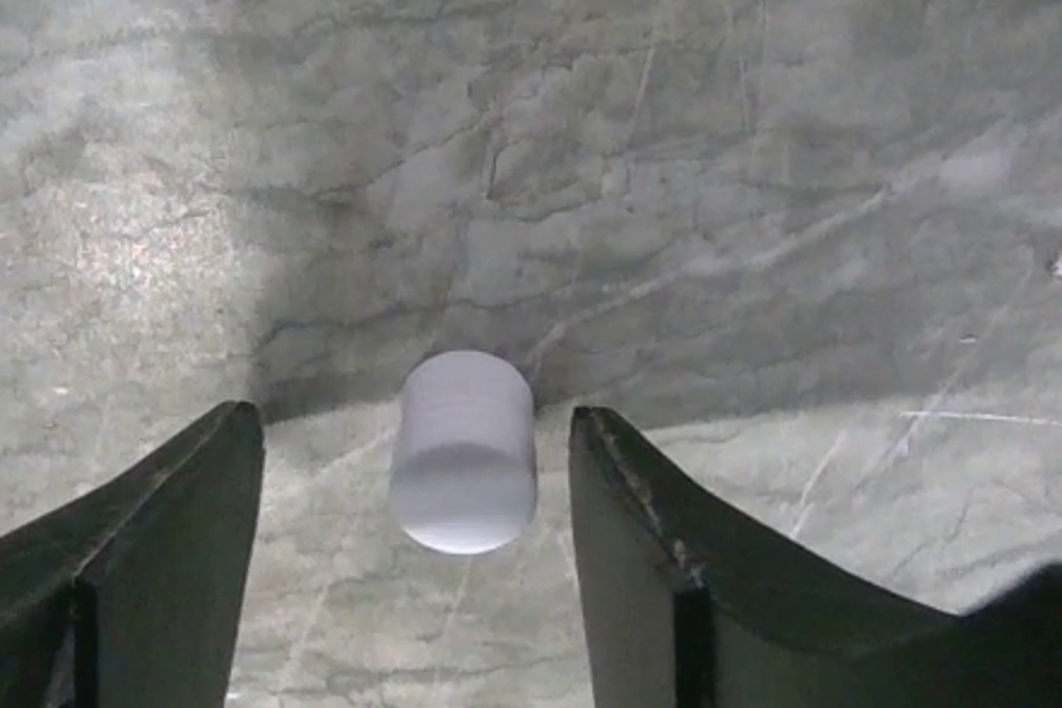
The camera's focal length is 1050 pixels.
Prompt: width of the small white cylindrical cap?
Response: 1.8cm.

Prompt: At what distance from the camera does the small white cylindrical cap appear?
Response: 13.5cm.

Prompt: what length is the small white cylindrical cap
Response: 2.8cm.

